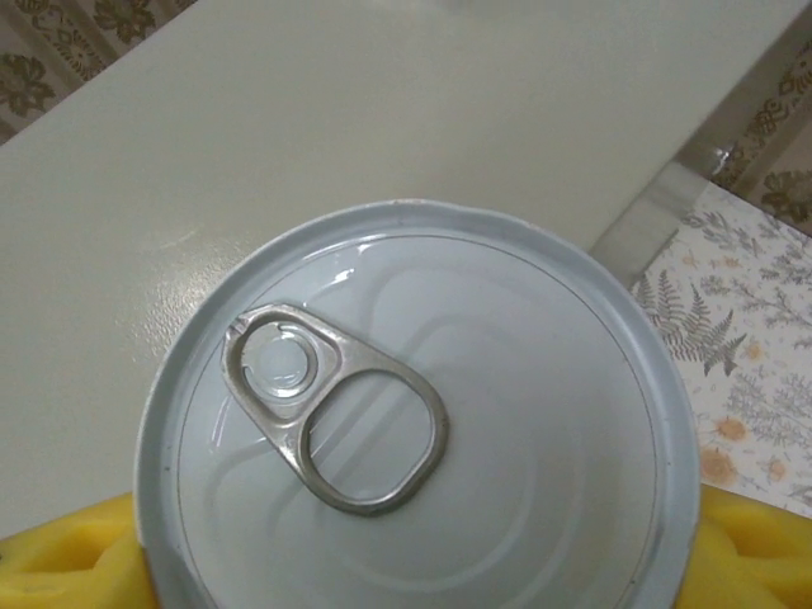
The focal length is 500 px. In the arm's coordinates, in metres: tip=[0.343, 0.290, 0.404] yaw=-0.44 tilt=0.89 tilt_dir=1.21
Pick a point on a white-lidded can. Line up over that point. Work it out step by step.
White-lidded can: at (419, 382)
Spot straight below the gripper: (415, 492)
Error right in the image ≈ 0.003 m
Error up in the image ≈ 0.017 m
Image right, in the arm's axes = (cos(yaw), sin(yaw)) = (cos(-0.44), sin(-0.44)) = (0.905, -0.426)
Image up, in the arm's axes = (-sin(yaw), cos(yaw)) = (0.426, 0.905)
Move = error right × image right + error up × image up = 0.003 × (0.905, -0.426) + 0.017 × (0.426, 0.905) = (0.010, 0.014) m
Goal = tip + move = (0.343, 0.290) + (0.010, 0.014) = (0.353, 0.304) m
Length of the move = √(0.010² + 0.014²) = 0.017 m
Lined up to begin with (within 0.02 m)? 0.017 < 0.02, so yes
